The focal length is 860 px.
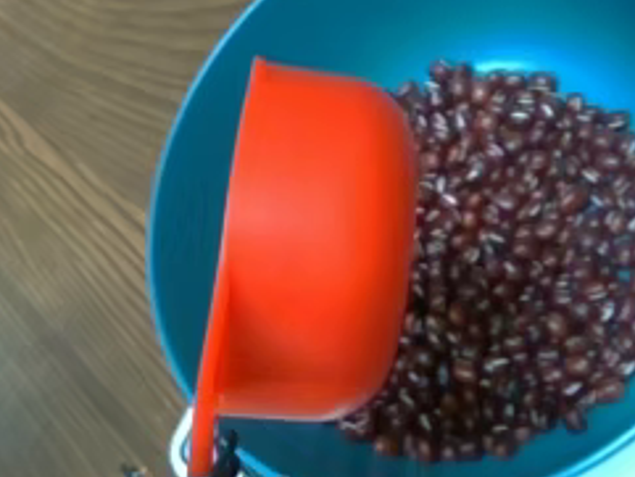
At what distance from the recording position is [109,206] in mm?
419

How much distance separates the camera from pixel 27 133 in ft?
1.549

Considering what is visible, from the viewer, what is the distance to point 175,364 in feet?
0.781

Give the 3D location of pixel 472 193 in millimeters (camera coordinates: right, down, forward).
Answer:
(45, -13, 259)

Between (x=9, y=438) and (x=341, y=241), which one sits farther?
(x=9, y=438)

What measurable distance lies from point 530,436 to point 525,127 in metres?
0.091

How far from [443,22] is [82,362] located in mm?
229

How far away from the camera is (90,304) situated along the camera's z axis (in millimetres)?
404

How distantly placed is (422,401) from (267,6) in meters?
0.128

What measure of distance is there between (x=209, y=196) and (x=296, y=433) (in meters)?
0.081

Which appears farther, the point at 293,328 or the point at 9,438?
the point at 9,438

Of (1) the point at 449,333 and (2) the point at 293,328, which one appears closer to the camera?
(2) the point at 293,328

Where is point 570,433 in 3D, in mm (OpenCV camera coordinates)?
(66, 52, 237)

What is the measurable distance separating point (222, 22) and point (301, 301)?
31.3cm

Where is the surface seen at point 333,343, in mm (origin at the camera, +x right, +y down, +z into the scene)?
(2, 17, 138)

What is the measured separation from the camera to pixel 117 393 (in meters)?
0.378

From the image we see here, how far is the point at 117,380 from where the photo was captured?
0.381 metres

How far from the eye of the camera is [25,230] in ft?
1.464

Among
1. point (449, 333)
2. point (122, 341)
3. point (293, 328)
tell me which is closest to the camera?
point (293, 328)

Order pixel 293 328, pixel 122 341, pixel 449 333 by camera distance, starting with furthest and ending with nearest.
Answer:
pixel 122 341
pixel 449 333
pixel 293 328

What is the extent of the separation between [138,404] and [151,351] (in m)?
0.024

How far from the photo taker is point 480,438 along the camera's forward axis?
0.807 feet

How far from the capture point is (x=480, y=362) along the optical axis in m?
0.247
